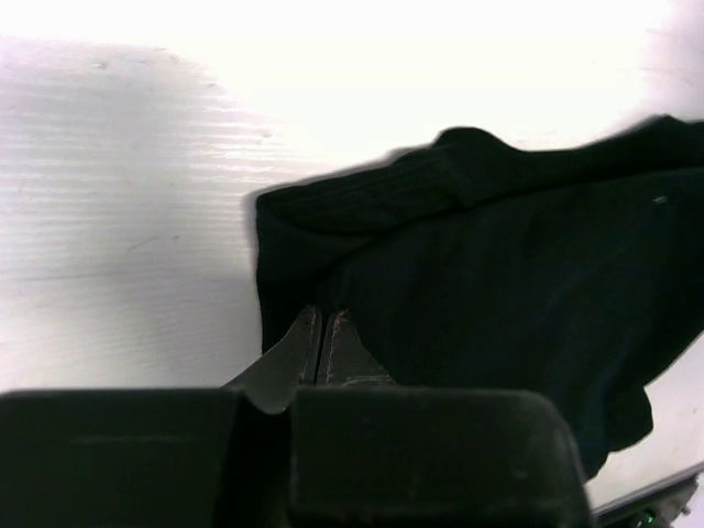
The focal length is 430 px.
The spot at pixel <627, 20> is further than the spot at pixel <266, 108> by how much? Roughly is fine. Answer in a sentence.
The depth offset of the spot at pixel <627, 20> relative to the spot at pixel <266, 108> is 4cm.
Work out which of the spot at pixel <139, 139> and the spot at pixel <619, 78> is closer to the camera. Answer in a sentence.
When the spot at pixel <139, 139> and the spot at pixel <619, 78> are compared by distance to the camera, the closer is the spot at pixel <139, 139>.
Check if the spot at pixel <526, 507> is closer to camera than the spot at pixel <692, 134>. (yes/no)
yes
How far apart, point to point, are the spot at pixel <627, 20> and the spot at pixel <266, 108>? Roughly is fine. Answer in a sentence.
distance from the spot at pixel <627, 20> to the spot at pixel <266, 108> is roughly 16cm
